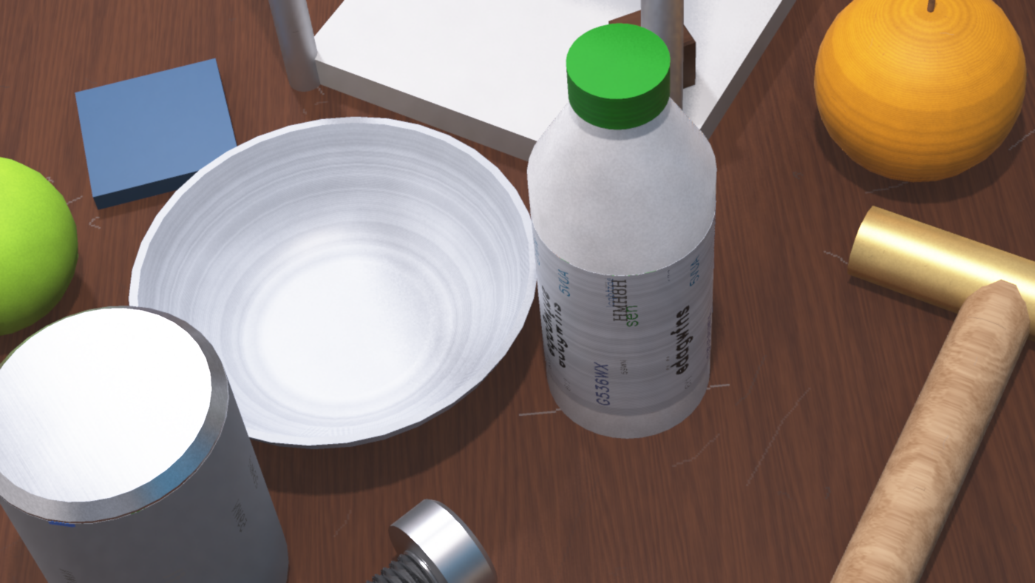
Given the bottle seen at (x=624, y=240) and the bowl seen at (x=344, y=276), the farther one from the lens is the bowl.
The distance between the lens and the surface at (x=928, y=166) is 64 cm.
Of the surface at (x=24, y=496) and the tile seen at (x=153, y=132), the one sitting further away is the tile seen at (x=153, y=132).
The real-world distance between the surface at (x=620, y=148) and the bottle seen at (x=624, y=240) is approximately 3 cm.
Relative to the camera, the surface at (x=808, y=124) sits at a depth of 69 cm.
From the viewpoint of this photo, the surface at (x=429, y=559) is 55 cm away.
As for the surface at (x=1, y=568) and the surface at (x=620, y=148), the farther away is the surface at (x=1, y=568).
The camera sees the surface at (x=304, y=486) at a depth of 61 cm.
